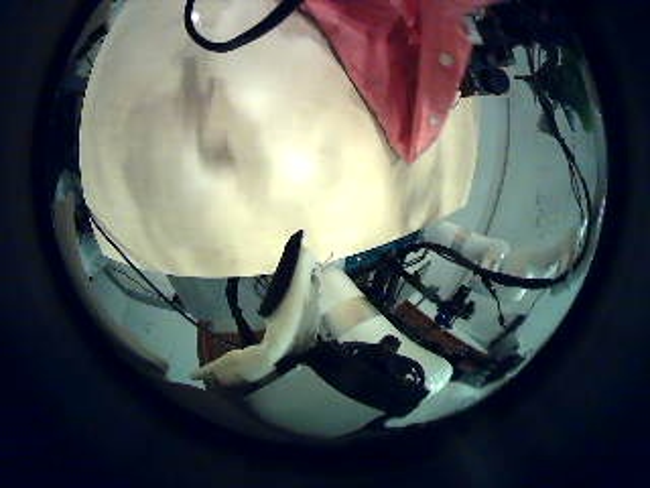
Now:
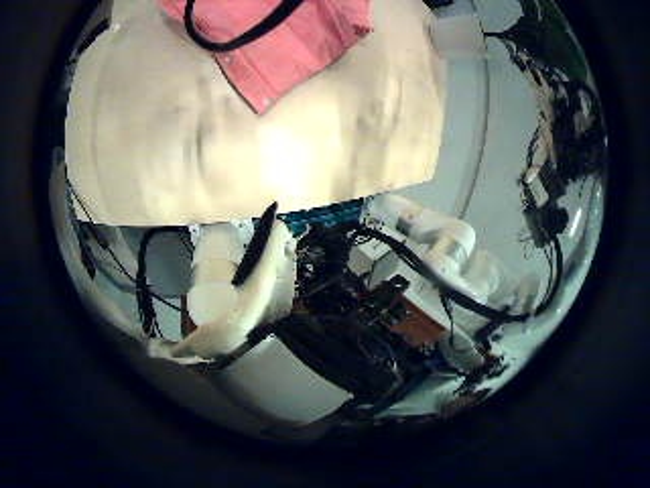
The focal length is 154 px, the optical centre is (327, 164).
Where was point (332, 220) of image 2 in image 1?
[398, 246]
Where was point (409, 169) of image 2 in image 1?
[455, 198]
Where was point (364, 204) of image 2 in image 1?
[421, 230]
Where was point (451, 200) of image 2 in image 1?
[476, 222]
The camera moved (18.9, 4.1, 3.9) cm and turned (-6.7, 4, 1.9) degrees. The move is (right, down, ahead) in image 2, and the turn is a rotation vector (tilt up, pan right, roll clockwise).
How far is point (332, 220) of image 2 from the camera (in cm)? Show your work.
In image 1: (398, 246)
Lens distortion: too large to triangulate
Depth ≈ 42.8 cm
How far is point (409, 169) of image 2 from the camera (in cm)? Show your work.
In image 1: (455, 198)
Lens distortion: too large to triangulate
Depth ≈ 49.2 cm
